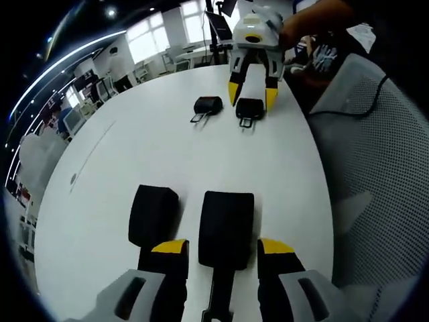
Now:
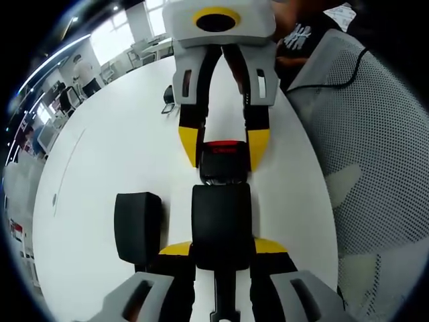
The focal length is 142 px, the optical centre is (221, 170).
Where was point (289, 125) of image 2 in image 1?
[305, 148]
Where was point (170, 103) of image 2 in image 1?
[199, 114]
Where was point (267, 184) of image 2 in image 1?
[276, 199]
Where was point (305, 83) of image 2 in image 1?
[326, 108]
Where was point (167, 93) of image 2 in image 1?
[198, 104]
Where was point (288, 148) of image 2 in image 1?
[301, 169]
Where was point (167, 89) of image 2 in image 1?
[198, 101]
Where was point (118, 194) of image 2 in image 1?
[140, 185]
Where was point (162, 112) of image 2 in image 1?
[191, 121]
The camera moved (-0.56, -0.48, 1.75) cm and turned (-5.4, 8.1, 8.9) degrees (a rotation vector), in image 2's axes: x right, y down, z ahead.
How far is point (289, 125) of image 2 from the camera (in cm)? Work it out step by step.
Match in image 1: (305, 148)
Lens distortion: too large to triangulate
Estimated depth ≈ 18.2 cm
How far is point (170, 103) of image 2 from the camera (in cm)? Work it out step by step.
Match in image 1: (199, 114)
Lens distortion: too large to triangulate
Estimated depth ≈ 22.6 cm
